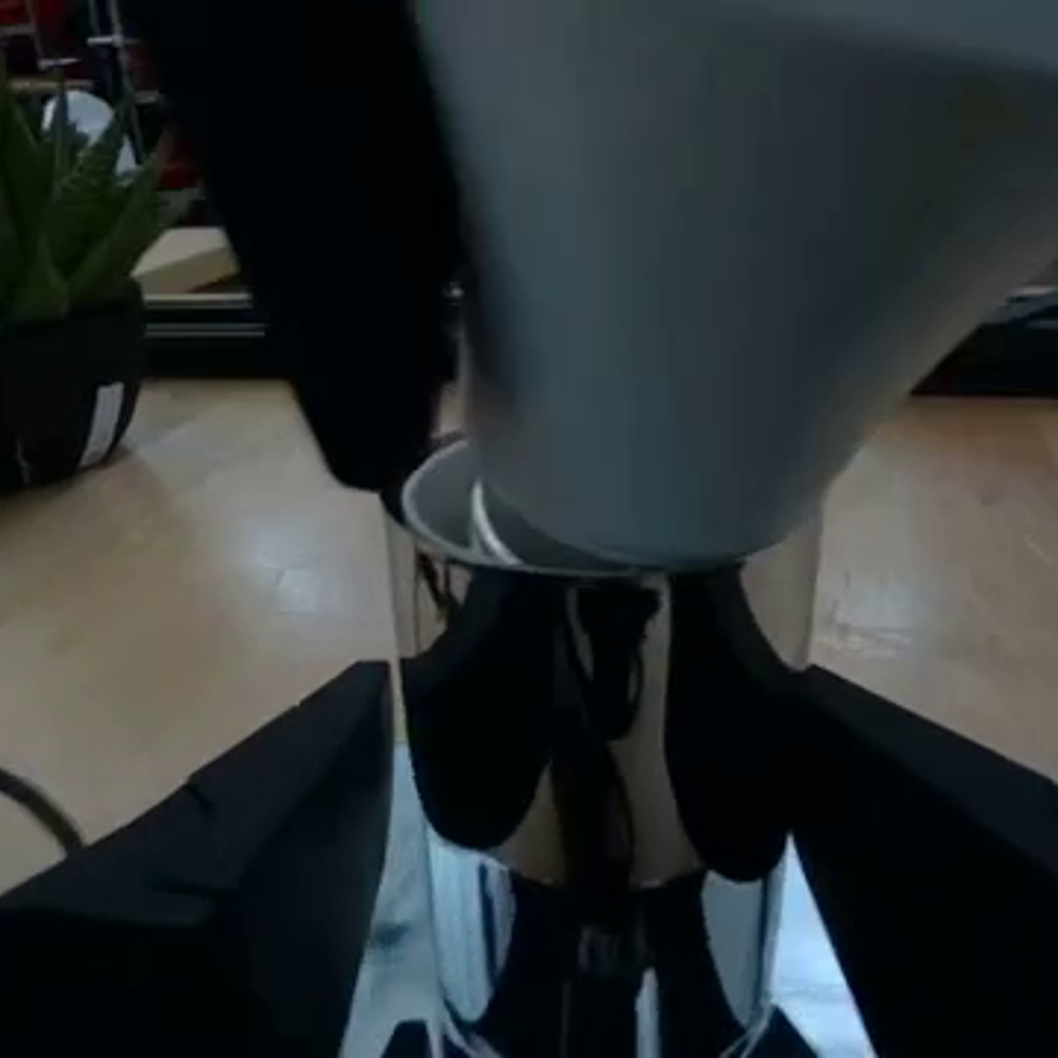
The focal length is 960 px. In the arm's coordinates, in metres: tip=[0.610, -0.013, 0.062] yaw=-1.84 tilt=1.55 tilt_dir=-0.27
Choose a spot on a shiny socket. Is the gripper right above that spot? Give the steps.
Shiny socket: pixel (595, 768)
Where the gripper would land: (583, 1011)
Error right in the picture ≈ -0.001 m
Error up in the picture ≈ -0.029 m (measured in the arm's xy plane; from this camera angle, the point appears above the landing spot)
Picture right, in the arm's axes = (cos(yaw), sin(yaw)) = (cos(-1.84), sin(-1.84)) = (-0.266, -0.964)
Picture up, in the arm's axes = (-sin(yaw), cos(yaw)) = (0.964, -0.266)
Move = error right * picture right + error up * picture up = -0.001 * (-0.266, -0.964) + (-0.029) * (0.964, -0.266) = (-0.028, 0.009) m
Target = tip + move = (0.610, -0.013) + (-0.028, 0.009) = (0.582, -0.004) m
Length of the move = sqrt((-0.028)^2 + 0.009^2) = 0.029 m
Lined up (within 0.02 m)? 0.029 >= 0.02, so no
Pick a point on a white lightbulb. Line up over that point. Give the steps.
White lightbulb: pixel (783, 265)
Where the gripper would land: (583, 1011)
Error right in the picture ≈ 0.007 m
Error up in the picture ≈ -0.044 m (measured in the arm's xy plane; from this camera angle, the point appears above the landing spot)
Picture right, in the arm's axes = (cos(yaw), sin(yaw)) = (cos(-1.84), sin(-1.84)) = (-0.266, -0.964)
Picture up, in the arm's axes = (-sin(yaw), cos(yaw)) = (0.964, -0.266)
Move = error right * picture right + error up * picture up = 0.007 * (-0.266, -0.964) + (-0.044) * (0.964, -0.266) = (-0.044, 0.005) m
Target = tip + move = (0.610, -0.013) + (-0.044, 0.005) = (0.566, -0.008) m
Length of the move = sqrt((-0.044)^2 + 0.005^2) = 0.044 m
Lined up to begin with (within 0.02 m)? 0.044 >= 0.02, so no
